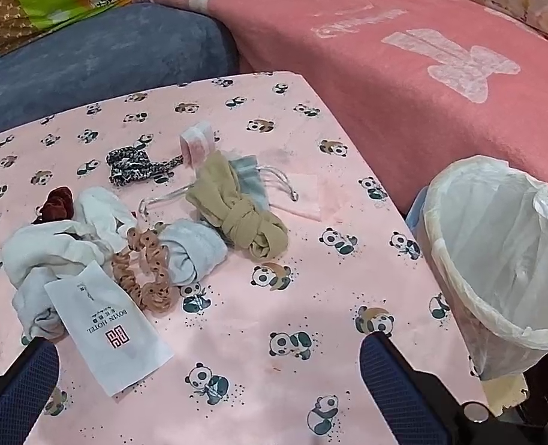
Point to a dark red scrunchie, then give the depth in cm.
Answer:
(57, 203), 32.3 cm

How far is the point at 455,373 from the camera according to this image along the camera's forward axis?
0.879 ft

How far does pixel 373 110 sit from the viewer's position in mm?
569

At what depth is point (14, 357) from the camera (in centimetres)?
25.9

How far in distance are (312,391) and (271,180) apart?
227 mm

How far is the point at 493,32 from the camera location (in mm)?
673

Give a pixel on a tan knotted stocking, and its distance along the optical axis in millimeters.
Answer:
(237, 212), 316 millimeters

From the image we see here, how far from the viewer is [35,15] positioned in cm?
71.8

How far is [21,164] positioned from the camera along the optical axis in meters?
0.43

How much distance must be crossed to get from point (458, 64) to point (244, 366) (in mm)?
576

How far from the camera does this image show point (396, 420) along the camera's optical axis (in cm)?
9.0

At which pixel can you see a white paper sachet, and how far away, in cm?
(112, 327), 26.6 cm

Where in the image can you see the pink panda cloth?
(201, 438)

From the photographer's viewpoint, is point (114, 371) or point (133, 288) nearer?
point (114, 371)

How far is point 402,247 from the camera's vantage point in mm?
349

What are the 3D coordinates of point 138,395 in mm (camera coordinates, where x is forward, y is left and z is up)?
(253, 102, -137)

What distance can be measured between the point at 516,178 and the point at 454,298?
0.734ft

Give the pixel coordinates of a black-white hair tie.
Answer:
[133, 165]

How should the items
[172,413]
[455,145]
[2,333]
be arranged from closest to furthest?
1. [172,413]
2. [2,333]
3. [455,145]

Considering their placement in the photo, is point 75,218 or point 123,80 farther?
point 123,80

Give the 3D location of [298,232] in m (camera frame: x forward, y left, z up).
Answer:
(0.358, -0.024, -0.010)

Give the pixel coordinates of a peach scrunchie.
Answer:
(144,267)

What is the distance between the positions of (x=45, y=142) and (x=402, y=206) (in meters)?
0.58
